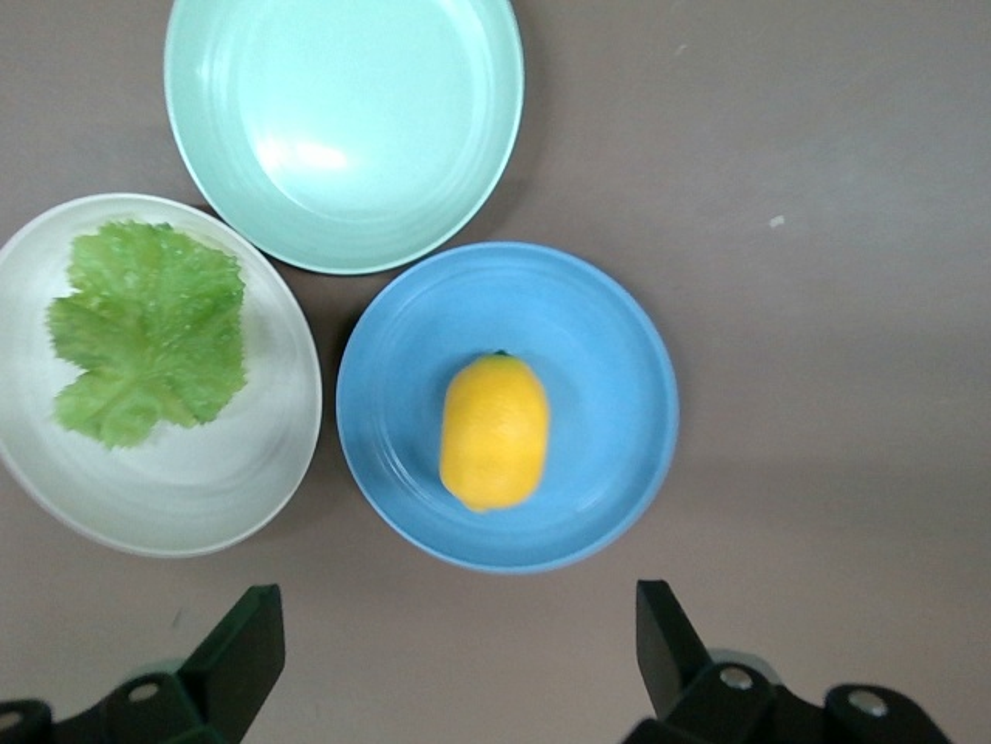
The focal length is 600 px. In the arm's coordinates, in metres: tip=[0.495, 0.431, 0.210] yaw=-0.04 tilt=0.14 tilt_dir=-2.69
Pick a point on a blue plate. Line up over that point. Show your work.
Blue plate: pixel (534, 303)
Where the gripper would land: (510, 439)
Offset right in the picture ≈ 0.009 m
Offset up in the picture ≈ 0.066 m
Picture right, in the arm's axes = (cos(yaw), sin(yaw)) = (cos(-0.04), sin(-0.04)) = (0.999, -0.040)
Picture up, in the arm's axes = (-sin(yaw), cos(yaw)) = (0.040, 0.999)
Move = offset right × picture right + offset up × picture up = 0.009 × (0.999, -0.040) + 0.066 × (0.040, 0.999) = (0.012, 0.066) m
New position = tip + move = (0.495, 0.431) + (0.012, 0.066) = (0.507, 0.497) m
Distance to move = √(0.012² + 0.066²) = 0.067 m
Lined up already (within 0.02 m)? 0.067 ≥ 0.02, so no
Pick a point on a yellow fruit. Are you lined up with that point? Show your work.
Yellow fruit: pixel (497, 411)
Where the gripper would land: (510, 439)
Offset right in the picture ≈ -0.007 m
Offset up in the picture ≈ 0.014 m
Picture right, in the arm's axes = (cos(yaw), sin(yaw)) = (cos(-0.04), sin(-0.04)) = (0.999, -0.040)
Picture up, in the arm's axes = (-sin(yaw), cos(yaw)) = (0.040, 0.999)
Move = offset right × picture right + offset up × picture up = -0.007 × (0.999, -0.040) + 0.014 × (0.040, 0.999) = (-0.006, 0.014) m
New position = tip + move = (0.495, 0.431) + (-0.006, 0.014) = (0.489, 0.445) m
Distance to move = √((-0.006)² + 0.014²) = 0.015 m
Lined up (within 0.02 m)? 0.015 < 0.02, so yes
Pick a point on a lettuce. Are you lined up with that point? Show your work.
Lettuce: pixel (149, 321)
Where the gripper would land: (510, 439)
Offset right in the picture ≈ -0.209 m
Offset up in the picture ≈ 0.059 m
Picture right, in the arm's axes = (cos(yaw), sin(yaw)) = (cos(-0.04), sin(-0.04)) = (0.999, -0.040)
Picture up, in the arm's axes = (-sin(yaw), cos(yaw)) = (0.040, 0.999)
Move = offset right × picture right + offset up × picture up = -0.209 × (0.999, -0.040) + 0.059 × (0.040, 0.999) = (-0.206, 0.067) m
New position = tip + move = (0.495, 0.431) + (-0.206, 0.067) = (0.289, 0.498) m
Distance to move = √((-0.206)² + 0.067²) = 0.217 m
Lined up (within 0.02 m)? 0.217 ≥ 0.02, so no
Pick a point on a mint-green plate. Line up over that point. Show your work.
Mint-green plate: pixel (346, 127)
Where the gripper would land: (510, 439)
Offset right in the picture ≈ -0.097 m
Offset up in the picture ≈ 0.165 m
Picture right, in the arm's axes = (cos(yaw), sin(yaw)) = (cos(-0.04), sin(-0.04)) = (0.999, -0.040)
Picture up, in the arm's axes = (-sin(yaw), cos(yaw)) = (0.040, 0.999)
Move = offset right × picture right + offset up × picture up = -0.097 × (0.999, -0.040) + 0.165 × (0.040, 0.999) = (-0.090, 0.169) m
New position = tip + move = (0.495, 0.431) + (-0.090, 0.169) = (0.405, 0.600) m
Distance to move = √((-0.090)² + 0.169²) = 0.191 m
Lined up already (within 0.02 m)? 0.191 ≥ 0.02, so no
